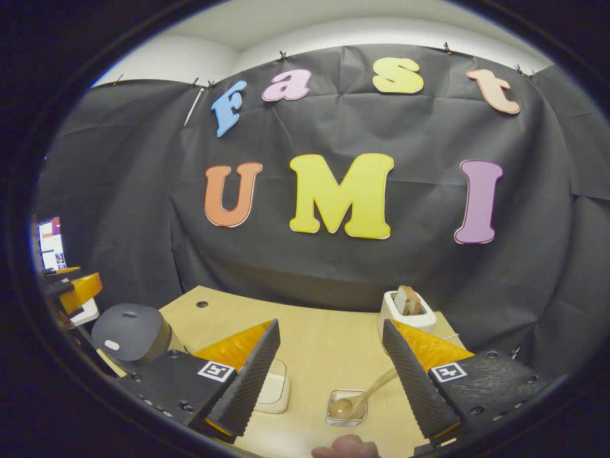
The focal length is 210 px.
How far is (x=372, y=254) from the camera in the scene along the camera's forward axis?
0.633 metres

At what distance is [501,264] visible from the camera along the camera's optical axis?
452mm

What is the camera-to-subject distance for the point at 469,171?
0.459 metres

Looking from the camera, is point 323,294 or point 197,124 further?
point 197,124

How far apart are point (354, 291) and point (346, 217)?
0.948 feet

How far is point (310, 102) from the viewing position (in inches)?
27.44

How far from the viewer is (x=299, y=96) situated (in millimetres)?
719

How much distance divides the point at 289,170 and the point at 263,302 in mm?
609

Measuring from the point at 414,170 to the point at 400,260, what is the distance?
32.6 centimetres

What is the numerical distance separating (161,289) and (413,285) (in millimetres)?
1350

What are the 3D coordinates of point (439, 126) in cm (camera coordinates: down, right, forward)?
(-40.4, 42.5, 50.9)

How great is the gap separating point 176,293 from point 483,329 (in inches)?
63.30

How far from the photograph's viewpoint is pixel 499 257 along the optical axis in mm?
453

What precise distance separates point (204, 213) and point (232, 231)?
0.698 feet

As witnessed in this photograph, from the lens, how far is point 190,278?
3.363 ft

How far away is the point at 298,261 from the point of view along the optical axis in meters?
0.744

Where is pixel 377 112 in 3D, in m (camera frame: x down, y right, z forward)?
(-0.475, 0.236, 0.596)

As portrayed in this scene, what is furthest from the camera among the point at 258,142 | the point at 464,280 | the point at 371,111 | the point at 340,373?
the point at 258,142

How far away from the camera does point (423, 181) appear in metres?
0.548

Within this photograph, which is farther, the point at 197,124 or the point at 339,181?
the point at 197,124

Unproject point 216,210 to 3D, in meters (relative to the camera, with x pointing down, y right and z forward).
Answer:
(-0.102, -0.405, 0.897)

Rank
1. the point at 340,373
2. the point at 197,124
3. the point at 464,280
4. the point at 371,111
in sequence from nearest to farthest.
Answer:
the point at 340,373 < the point at 464,280 < the point at 371,111 < the point at 197,124

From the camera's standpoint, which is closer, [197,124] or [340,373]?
[340,373]
